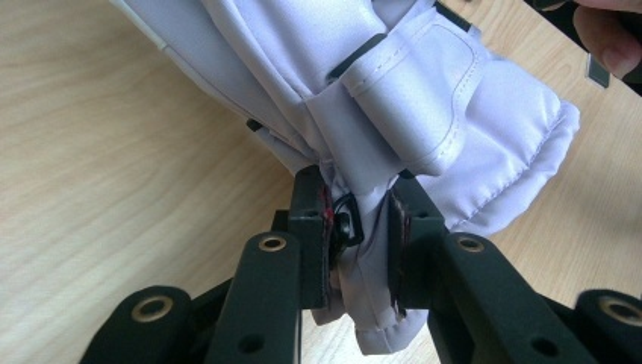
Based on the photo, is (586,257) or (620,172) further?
(620,172)

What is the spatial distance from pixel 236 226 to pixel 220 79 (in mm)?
90

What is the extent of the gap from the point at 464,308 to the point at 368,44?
0.06m

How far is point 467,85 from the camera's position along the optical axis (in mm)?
86

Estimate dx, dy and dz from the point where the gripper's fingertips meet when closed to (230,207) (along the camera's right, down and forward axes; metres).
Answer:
(-0.055, 0.006, 0.052)

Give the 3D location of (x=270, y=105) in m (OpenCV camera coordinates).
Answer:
(-0.014, -0.021, 0.091)

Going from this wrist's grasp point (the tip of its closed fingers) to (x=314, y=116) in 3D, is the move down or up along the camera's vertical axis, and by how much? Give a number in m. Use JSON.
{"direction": "up", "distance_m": 0.023}

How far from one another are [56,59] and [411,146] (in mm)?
196

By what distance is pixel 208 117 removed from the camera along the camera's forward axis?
0.600 ft

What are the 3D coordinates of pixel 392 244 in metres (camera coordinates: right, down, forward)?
(0.019, 0.017, 0.087)

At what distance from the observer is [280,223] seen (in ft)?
0.28

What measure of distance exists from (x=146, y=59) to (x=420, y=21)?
6.53 inches

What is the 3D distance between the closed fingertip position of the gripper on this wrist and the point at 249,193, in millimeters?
75

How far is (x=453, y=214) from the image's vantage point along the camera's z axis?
141 mm

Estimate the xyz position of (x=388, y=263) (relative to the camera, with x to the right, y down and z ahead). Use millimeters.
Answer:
(19, 23, 91)

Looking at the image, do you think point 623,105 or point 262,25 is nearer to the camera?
point 262,25

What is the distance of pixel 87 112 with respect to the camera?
0.17 m

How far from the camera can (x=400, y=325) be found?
0.330 ft

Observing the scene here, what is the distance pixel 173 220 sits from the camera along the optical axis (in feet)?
0.51

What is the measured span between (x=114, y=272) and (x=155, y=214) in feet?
0.10

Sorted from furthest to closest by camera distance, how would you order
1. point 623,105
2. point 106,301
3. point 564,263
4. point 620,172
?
point 623,105 > point 620,172 > point 564,263 > point 106,301

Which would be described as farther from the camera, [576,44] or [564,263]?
[576,44]

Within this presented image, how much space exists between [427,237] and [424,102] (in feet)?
0.10

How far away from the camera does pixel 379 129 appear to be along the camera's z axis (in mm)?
78

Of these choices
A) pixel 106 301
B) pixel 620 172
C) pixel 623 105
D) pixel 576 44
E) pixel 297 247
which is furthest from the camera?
pixel 576 44

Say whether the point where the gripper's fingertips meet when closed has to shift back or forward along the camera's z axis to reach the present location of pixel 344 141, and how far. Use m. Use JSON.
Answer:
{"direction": "back", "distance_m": 0.030}

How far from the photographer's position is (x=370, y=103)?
7.5cm
